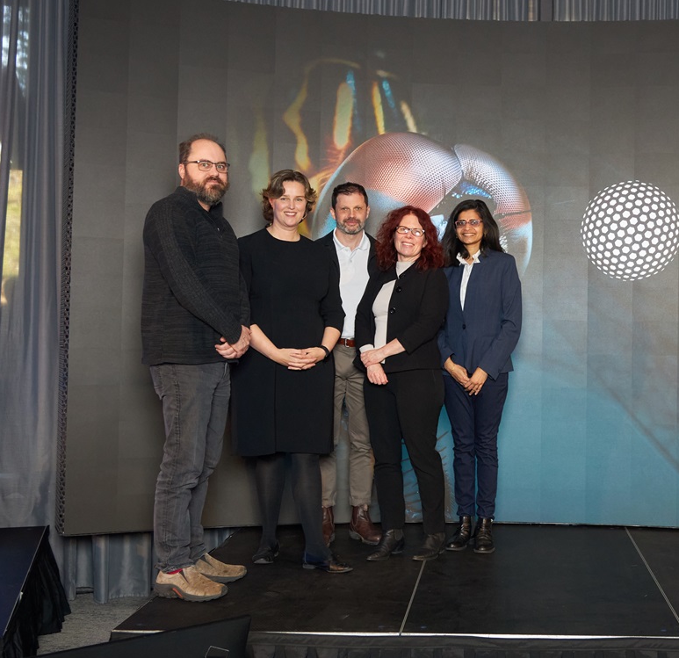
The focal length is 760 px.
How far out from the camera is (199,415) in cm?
249

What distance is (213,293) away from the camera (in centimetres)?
256

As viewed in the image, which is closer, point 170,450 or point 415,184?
point 170,450

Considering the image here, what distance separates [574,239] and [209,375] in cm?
201

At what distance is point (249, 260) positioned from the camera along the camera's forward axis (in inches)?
113

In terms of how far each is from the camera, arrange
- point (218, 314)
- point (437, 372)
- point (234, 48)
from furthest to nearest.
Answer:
point (234, 48), point (437, 372), point (218, 314)

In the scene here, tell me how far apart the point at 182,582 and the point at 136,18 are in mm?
2371

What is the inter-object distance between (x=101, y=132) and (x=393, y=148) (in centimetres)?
134

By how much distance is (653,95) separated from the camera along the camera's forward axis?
11.9 feet

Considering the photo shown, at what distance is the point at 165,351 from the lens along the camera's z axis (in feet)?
8.09

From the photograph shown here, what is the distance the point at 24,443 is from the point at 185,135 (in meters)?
1.53

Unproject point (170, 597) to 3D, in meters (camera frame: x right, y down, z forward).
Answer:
(-0.55, 0.88, 2.50)

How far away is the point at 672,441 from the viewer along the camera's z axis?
3.60m

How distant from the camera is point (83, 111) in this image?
128 inches

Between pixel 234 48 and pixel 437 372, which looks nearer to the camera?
pixel 437 372

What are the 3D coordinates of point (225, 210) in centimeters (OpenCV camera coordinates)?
(-53, -55, 351)

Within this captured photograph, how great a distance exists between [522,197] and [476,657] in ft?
7.22

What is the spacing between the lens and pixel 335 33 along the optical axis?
361cm

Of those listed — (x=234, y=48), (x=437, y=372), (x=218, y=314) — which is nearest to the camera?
(x=218, y=314)

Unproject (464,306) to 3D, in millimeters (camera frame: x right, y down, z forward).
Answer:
(524, -96, 3211)

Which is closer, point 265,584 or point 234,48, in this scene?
point 265,584

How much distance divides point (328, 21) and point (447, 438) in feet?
6.76

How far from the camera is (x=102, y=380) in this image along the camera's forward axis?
330 centimetres
